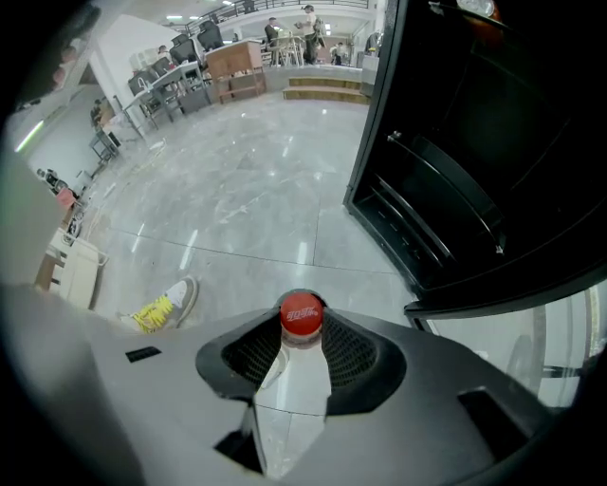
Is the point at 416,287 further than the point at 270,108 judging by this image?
No

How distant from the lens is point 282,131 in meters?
0.759

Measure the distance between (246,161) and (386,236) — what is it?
683mm

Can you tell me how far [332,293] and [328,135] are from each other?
840 mm

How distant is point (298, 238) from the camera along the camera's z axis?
17.14 inches

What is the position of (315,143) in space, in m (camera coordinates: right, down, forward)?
(0.060, -0.506, 0.677)

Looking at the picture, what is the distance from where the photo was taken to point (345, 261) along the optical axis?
15.74 inches

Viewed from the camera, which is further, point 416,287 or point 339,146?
point 339,146

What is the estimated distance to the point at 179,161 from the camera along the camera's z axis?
0.699 metres

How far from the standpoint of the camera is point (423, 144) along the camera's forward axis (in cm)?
26.3

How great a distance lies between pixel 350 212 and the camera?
1.449ft

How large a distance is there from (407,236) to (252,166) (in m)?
0.672

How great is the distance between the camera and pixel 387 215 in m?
0.390

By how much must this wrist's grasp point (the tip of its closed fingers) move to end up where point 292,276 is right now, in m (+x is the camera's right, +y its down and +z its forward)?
(-0.025, 0.051, 0.278)

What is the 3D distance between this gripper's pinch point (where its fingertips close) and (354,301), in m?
0.303

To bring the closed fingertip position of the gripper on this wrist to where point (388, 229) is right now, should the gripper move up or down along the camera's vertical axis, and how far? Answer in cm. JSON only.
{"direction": "up", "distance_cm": 8.1}

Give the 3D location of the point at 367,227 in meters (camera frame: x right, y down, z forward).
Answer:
(0.187, -0.034, 0.401)

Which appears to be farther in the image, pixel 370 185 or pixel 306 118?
pixel 306 118

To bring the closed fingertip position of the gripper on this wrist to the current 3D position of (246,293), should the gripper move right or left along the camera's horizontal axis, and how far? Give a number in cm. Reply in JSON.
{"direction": "left", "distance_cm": 15.3}

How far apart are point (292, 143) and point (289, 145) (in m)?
0.024

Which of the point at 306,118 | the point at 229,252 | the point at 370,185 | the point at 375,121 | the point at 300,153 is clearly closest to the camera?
the point at 375,121

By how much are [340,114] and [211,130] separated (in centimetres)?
106.3

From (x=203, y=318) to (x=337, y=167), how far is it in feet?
2.428

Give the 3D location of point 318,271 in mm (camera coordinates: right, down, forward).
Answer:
(39, 89, 390)

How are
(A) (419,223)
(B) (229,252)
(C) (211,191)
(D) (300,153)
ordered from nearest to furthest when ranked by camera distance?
(A) (419,223), (B) (229,252), (C) (211,191), (D) (300,153)

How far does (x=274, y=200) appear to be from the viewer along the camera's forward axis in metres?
0.503

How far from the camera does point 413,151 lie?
0.691ft
